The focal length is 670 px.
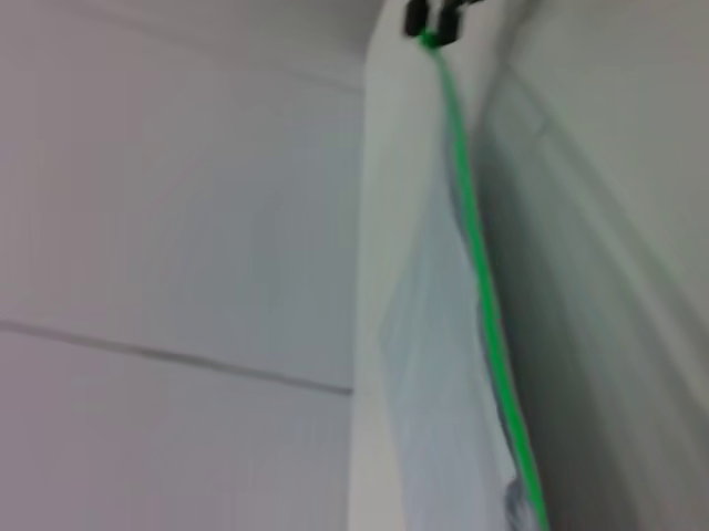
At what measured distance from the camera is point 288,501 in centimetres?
50.0

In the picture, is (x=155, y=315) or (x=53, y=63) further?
(x=53, y=63)

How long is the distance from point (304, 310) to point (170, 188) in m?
0.170

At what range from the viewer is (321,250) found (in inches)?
24.76

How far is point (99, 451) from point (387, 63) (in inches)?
17.68

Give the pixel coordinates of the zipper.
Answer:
[482, 266]

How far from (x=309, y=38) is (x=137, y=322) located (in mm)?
416

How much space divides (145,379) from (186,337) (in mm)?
47

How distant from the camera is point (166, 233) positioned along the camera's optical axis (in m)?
0.595

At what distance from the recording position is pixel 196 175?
63.9 cm

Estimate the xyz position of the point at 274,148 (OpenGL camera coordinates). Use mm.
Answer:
(-74, 122, -683)

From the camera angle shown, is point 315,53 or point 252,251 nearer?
point 252,251

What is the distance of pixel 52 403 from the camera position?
19.36 inches

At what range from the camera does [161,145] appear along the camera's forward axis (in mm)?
648

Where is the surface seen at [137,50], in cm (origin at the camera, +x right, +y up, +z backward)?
(-21.7, 22.7, -70.6)

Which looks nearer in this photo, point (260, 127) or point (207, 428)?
point (207, 428)

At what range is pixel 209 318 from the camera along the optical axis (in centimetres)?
56.1

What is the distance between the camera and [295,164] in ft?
2.230
